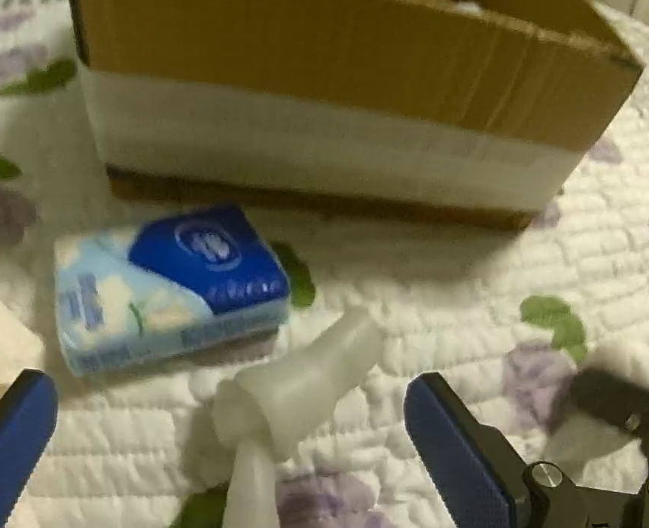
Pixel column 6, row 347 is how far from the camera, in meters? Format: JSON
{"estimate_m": 0.109}

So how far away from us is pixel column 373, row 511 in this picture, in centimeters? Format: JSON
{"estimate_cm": 13.3}

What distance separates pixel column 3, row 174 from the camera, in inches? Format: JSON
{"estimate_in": 6.9}

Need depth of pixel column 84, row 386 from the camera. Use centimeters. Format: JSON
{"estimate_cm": 13.4}

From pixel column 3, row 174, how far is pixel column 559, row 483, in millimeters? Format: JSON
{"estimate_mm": 234}

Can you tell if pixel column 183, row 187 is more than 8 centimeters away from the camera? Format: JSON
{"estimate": true}

